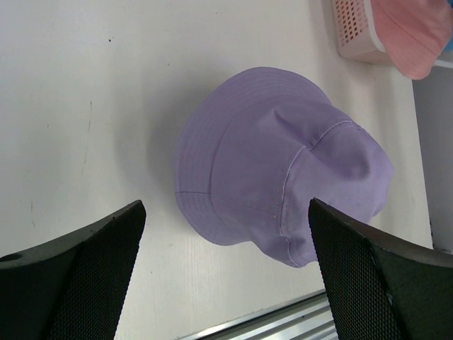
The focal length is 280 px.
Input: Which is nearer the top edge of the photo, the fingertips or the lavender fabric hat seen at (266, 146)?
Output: the lavender fabric hat seen at (266, 146)
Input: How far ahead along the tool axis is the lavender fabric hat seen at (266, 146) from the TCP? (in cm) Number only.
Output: 8.2
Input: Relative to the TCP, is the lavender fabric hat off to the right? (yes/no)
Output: yes
